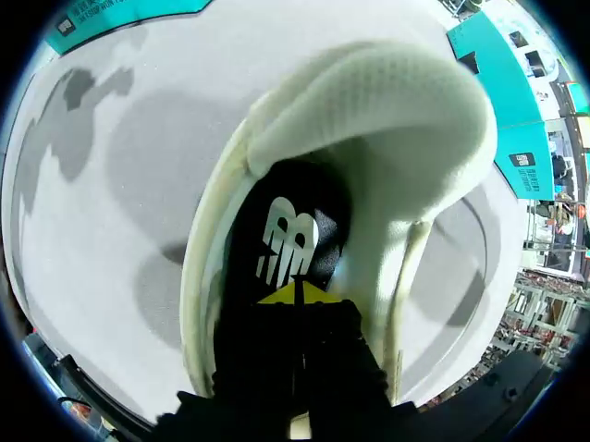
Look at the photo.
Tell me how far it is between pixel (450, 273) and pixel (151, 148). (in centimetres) 34.3 cm
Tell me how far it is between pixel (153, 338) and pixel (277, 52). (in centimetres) 28.4 cm
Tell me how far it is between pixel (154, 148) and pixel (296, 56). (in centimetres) 14.0 cm
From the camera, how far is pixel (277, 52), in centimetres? 12.3 cm
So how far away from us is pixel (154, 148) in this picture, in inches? 4.5 in
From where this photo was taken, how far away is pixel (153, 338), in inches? 4.9 in
